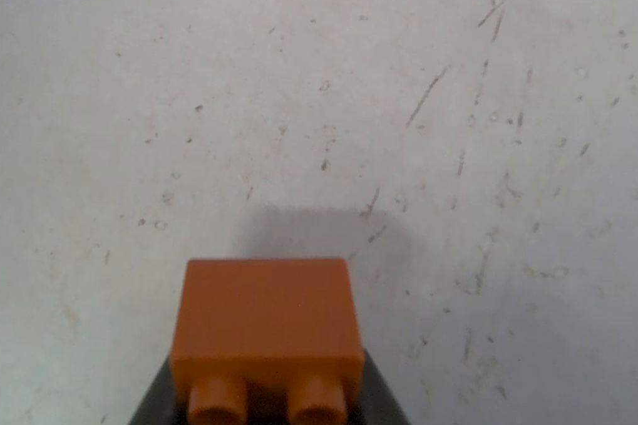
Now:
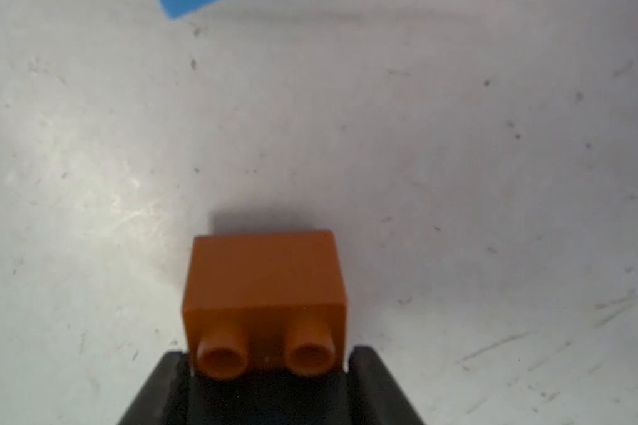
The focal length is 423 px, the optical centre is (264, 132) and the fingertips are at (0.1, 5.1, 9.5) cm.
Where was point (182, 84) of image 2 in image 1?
[94, 4]
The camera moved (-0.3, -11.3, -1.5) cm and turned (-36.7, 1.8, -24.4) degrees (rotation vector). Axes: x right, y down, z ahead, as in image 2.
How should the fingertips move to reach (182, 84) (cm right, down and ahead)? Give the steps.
In image 1: (94, 4)
Lens distortion: small
Without the rotation = (94, 4) rotated by (36.7, -1.8, 24.4) degrees = (155, -579)
Shift in y = -579 - 84 = -663 px
Pixels from centre = -579 - 132 = -711 px
Depth = (focal length * move down - pixels from centre * move ahead) / shift = (423 * (-11.3) - (-711) * (-1.5)) / (-663) = (-4779.9 - 1066.5) / (-663) = -5846.4 / (-663) = 8.8 cm
Right of the camera = (x - centre x) * depth / focal length = (182 - 264) * 8.8 / 423 = -1.7 cm
Down from the camera = (y - centre y) * depth / focal length = (84 - 132) * 8.8 / 423 = -1.0 cm
Offset = (right, down, depth) - fingertips = (-1.7, -1.0, 8.8) - (0.1, 5.1, 9.5) = (-1.8, -6.1, -0.7) cm
If I closed now, would that point be between the fingertips? no
